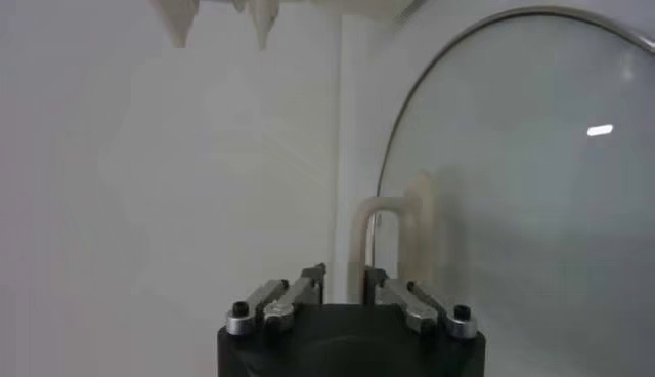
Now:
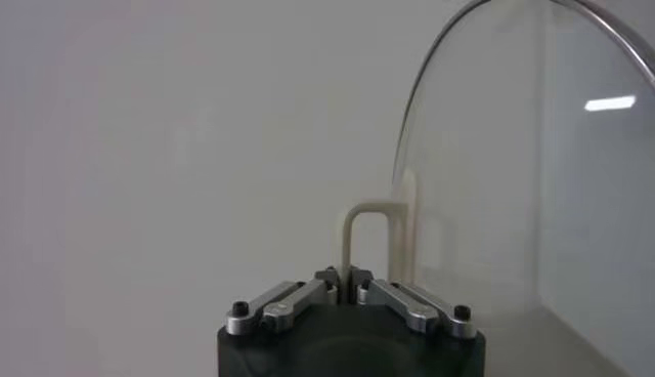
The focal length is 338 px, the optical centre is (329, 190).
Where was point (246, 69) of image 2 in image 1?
out of view
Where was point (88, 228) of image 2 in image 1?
out of view
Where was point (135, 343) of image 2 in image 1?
out of view
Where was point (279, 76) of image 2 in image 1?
[41, 73]
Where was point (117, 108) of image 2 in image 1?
out of view
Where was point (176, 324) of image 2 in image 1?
out of view
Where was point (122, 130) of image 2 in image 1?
out of view
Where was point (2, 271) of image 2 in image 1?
out of view
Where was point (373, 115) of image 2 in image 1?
[156, 132]
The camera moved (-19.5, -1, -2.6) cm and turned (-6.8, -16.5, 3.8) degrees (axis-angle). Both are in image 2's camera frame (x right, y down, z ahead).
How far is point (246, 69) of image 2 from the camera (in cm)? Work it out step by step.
In image 1: out of view, so can't triangulate
Depth ≈ 60.4 cm
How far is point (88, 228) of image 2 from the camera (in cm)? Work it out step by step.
In image 1: out of view, so can't triangulate
Depth ≈ 69.5 cm
